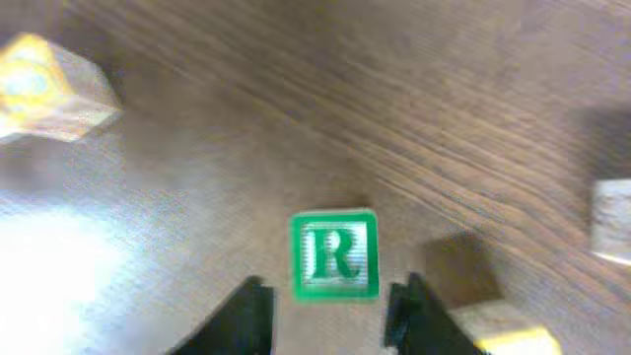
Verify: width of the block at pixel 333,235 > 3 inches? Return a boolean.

False

